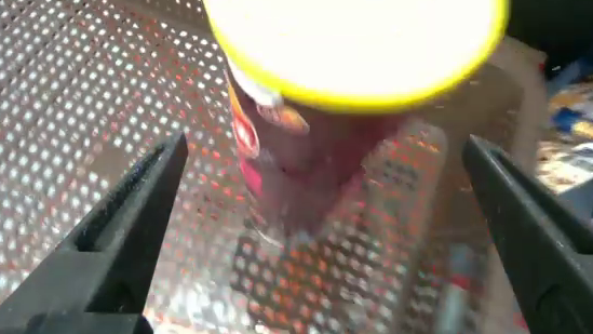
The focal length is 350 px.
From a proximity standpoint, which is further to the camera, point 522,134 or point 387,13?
point 522,134

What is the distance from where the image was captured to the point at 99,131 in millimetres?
284

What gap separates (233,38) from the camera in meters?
0.087

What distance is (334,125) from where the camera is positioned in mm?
93

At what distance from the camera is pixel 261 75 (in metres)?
0.085

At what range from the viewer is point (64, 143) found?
0.914 ft

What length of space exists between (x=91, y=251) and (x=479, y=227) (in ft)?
0.695

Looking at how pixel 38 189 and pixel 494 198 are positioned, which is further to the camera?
pixel 38 189

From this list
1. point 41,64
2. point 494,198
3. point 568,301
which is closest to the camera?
point 568,301

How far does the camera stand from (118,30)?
31.5 cm

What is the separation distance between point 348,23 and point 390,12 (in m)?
0.010

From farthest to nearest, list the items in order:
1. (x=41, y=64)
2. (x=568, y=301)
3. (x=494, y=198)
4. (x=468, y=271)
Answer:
(x=41, y=64), (x=468, y=271), (x=494, y=198), (x=568, y=301)

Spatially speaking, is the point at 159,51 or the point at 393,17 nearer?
the point at 393,17

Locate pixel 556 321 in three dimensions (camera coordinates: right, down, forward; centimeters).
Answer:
(5.7, 3.4, 7.9)

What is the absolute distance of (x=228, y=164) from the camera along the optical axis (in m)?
0.274

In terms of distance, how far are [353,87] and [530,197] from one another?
0.058 metres

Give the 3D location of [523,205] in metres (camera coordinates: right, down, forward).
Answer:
(0.058, 0.010, 0.093)

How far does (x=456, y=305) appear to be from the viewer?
0.687ft

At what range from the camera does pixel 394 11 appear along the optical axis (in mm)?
86

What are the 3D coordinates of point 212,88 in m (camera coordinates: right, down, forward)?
(-0.070, -0.066, 0.302)

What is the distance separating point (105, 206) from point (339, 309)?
0.193m

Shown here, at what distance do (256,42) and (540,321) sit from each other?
9.4 centimetres

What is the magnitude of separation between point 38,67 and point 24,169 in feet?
0.288
